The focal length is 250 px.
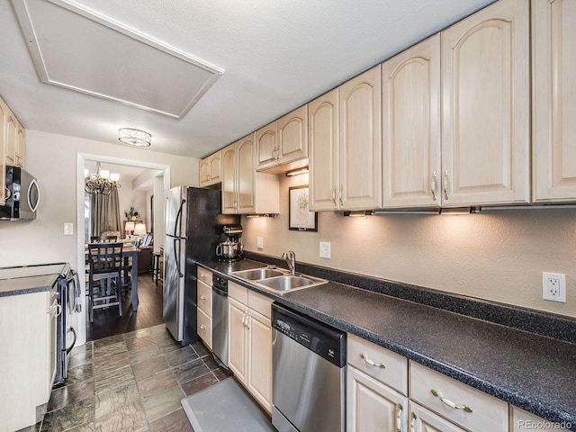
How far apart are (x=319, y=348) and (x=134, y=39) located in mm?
1790

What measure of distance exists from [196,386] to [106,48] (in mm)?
2401

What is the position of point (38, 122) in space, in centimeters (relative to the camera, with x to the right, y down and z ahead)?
(-233, -87, 231)

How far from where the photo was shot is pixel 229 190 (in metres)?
2.78

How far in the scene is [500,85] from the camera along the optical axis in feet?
3.15

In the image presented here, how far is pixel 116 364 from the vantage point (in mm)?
2330

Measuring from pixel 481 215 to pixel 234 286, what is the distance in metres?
1.72

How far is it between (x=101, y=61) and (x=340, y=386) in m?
2.10

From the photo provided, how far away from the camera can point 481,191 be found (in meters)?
1.00

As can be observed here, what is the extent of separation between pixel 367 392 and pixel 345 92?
1.62m

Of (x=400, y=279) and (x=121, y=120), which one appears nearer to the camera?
(x=400, y=279)

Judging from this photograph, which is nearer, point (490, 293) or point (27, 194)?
point (490, 293)

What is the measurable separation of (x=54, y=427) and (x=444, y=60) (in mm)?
3109

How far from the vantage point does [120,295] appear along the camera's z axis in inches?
141

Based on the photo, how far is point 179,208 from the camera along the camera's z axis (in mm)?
2689

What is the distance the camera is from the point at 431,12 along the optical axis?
107cm

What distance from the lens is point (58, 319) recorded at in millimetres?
2025

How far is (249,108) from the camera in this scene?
6.56 feet

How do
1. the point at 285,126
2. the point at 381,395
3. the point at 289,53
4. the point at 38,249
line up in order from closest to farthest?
the point at 381,395 → the point at 289,53 → the point at 285,126 → the point at 38,249

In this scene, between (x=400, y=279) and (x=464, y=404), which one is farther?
(x=400, y=279)

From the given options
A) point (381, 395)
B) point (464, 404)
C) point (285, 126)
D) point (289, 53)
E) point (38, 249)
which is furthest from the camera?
point (38, 249)

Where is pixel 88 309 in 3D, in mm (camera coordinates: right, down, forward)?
(-2883, 1347, 3584)

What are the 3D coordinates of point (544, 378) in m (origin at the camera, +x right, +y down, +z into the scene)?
(0.78, 0.49, 0.75)
